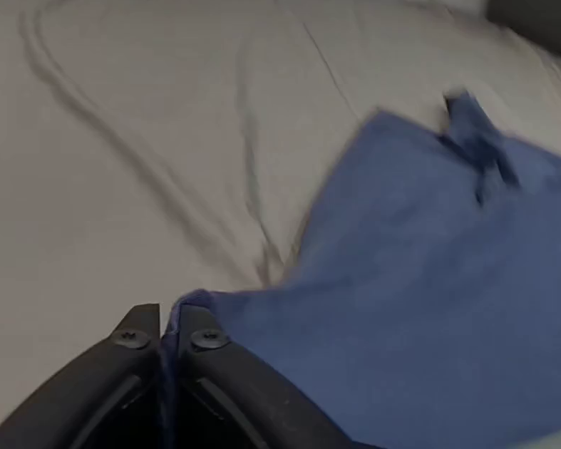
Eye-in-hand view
**Question:** From the camera, how far is point [251, 239] in cm? Answer in JSON.
**Answer:** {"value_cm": 32.2}

**Question:** Determine whether point [392, 205] is positioned at a distance of less than 50 centimetres from the camera. Answer in JSON.
**Answer:** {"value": true}

**Question:** In this picture, how far from the camera is point [38, 338] in cm? Answer in JSON.
**Answer:** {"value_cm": 22.0}

**Question:** Can you estimate how far point [453, 265] is from point [306, 88] in cm? Answer in JSON.
**Answer:** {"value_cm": 34.0}

